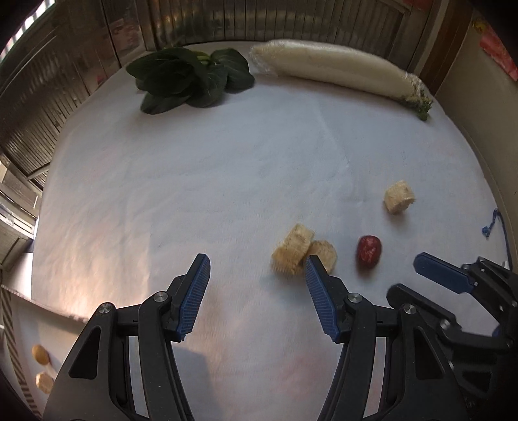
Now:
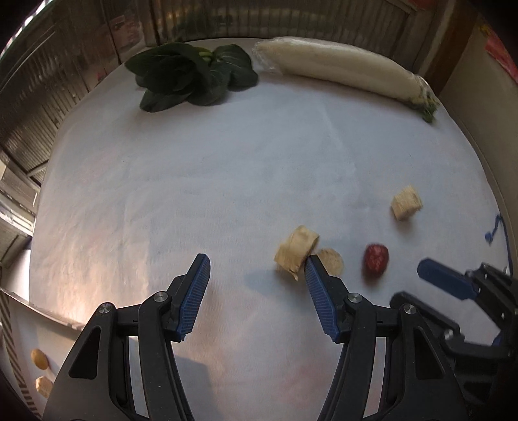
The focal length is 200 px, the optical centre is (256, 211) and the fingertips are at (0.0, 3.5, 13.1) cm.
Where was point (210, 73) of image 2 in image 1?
[207, 76]
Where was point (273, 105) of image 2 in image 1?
[269, 106]
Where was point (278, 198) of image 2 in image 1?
[274, 194]
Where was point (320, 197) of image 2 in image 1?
[315, 192]
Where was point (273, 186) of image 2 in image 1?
[270, 183]
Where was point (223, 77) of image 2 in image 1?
[220, 79]
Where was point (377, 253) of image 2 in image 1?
[370, 245]
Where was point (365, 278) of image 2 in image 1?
[358, 269]
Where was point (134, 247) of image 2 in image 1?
[136, 241]
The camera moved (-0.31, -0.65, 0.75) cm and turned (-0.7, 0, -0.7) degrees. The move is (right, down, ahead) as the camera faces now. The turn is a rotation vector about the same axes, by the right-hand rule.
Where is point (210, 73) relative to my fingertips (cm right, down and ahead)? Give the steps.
Same point in image 1: (207, 76)
Lens distortion: too large to triangulate
Depth by eye ≈ 19.0 cm
Right of the camera ≈ -5.4 cm
Down from the camera ≈ -16.2 cm
Offset = (right, down, depth) − fingertips = (-5.4, -16.2, 19.0) − (0.0, 3.5, 13.1) = (-5.4, -19.7, 5.9) cm
Between the fingers? no
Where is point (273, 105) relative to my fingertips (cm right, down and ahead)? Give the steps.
Same point in image 1: (269, 106)
Lens distortion: too large to triangulate
Depth by eye ≈ 20.6 cm
Right of the camera ≈ 2.0 cm
Down from the camera ≈ -12.1 cm
Offset = (right, down, depth) − fingertips = (2.0, -12.1, 20.6) − (0.0, 3.5, 13.1) = (2.0, -15.6, 7.5) cm
Between the fingers? no
